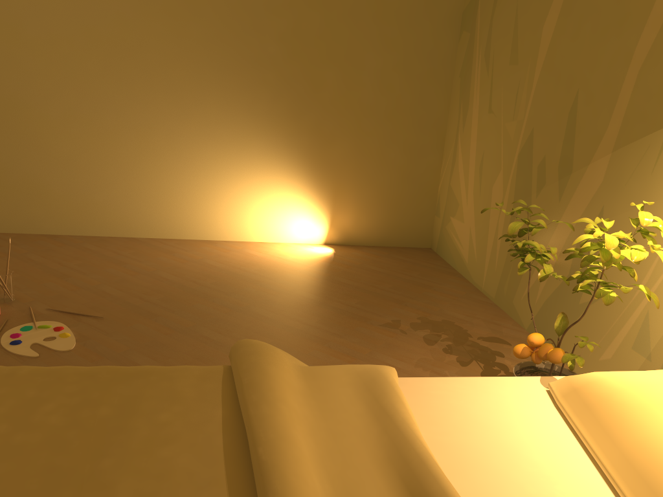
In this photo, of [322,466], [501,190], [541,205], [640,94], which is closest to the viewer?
[322,466]

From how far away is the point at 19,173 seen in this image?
402cm

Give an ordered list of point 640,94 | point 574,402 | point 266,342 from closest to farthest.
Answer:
point 574,402
point 640,94
point 266,342

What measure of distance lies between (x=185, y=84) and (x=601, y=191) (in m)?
2.81

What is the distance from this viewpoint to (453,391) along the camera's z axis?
5.47ft

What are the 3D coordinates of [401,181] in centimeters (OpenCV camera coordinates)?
(55, -52, 450)

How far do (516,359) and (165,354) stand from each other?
5.45 ft

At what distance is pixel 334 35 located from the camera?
13.5ft

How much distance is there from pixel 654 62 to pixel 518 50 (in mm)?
1185

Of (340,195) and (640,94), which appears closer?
(640,94)

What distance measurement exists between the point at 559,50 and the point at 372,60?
157 centimetres

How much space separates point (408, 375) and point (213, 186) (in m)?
2.34

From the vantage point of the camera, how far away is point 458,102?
422 cm

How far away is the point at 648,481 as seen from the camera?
122 centimetres

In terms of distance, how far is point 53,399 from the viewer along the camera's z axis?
4.55 ft

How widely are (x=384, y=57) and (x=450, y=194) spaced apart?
1120 mm

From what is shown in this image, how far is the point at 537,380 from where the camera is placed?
178cm

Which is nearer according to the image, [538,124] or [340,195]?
[538,124]

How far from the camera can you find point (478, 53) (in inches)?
154

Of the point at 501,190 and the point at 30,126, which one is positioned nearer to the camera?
the point at 501,190

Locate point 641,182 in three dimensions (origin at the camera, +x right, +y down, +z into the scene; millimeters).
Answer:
(1256, -269, 2327)

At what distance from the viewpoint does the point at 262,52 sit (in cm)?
405

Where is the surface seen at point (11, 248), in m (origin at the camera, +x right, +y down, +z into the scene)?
(-2.11, 0.00, 3.80)
